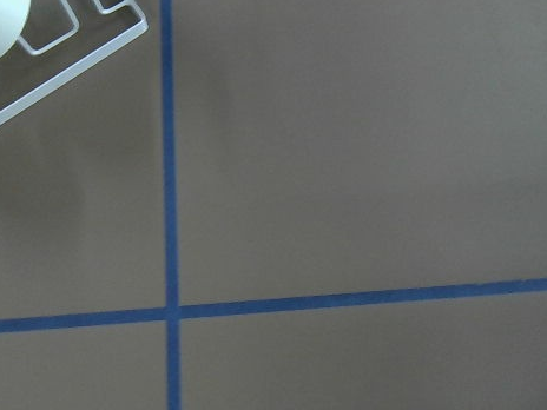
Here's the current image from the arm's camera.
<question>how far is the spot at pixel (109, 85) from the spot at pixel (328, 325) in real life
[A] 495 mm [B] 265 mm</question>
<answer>B</answer>
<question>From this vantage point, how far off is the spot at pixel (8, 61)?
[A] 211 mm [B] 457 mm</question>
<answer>B</answer>
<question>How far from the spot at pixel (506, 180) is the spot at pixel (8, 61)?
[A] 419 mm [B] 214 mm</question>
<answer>A</answer>
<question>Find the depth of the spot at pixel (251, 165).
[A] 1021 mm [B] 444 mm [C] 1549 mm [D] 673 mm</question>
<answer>B</answer>
